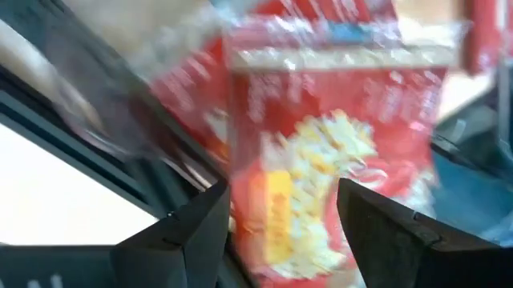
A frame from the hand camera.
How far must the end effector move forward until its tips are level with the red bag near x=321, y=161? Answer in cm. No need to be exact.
5 cm
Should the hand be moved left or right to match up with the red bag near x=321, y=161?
right
